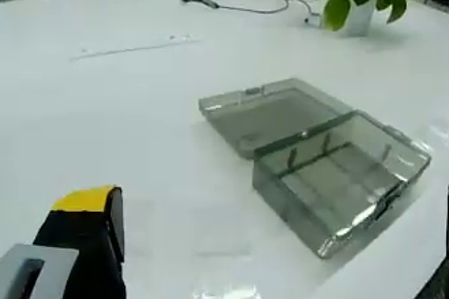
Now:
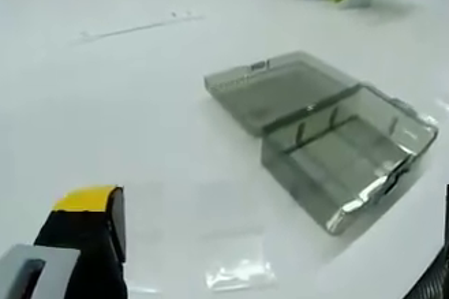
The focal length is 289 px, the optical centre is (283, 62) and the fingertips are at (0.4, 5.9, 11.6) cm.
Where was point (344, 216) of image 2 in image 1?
[335, 240]
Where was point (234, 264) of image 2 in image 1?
[223, 283]
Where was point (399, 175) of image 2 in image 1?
[390, 200]
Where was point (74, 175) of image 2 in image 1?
[67, 187]
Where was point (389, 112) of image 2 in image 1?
[382, 139]
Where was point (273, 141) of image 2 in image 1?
[265, 165]
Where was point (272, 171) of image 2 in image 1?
[263, 194]
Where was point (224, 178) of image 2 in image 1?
[215, 200]
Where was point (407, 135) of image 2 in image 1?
[400, 162]
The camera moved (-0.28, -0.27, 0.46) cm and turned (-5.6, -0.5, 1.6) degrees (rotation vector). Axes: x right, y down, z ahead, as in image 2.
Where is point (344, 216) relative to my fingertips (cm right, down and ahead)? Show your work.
Same point in image 1: (335, 240)
Lens distortion: too large to triangulate
Depth: about 18.7 cm
Right of the camera: about 4.5 cm
Down from the camera: about 11.3 cm
From the fingertips = (right, down, depth) - fingertips = (4.5, 11.3, 18.7) - (0.4, 5.9, 11.6) = (4.1, 5.4, 7.1) cm
Would closing now pinch that exact spot? no
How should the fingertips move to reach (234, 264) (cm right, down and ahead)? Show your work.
Same point in image 1: (223, 283)
Lens distortion: too large to triangulate
Depth: about 18.1 cm
Right of the camera: about -3.8 cm
Down from the camera: about 15.6 cm
From the fingertips = (right, down, depth) - fingertips = (-3.8, 15.6, 18.1) - (0.4, 5.9, 11.6) = (-4.2, 9.7, 6.5) cm
Would closing now pinch that exact spot? no
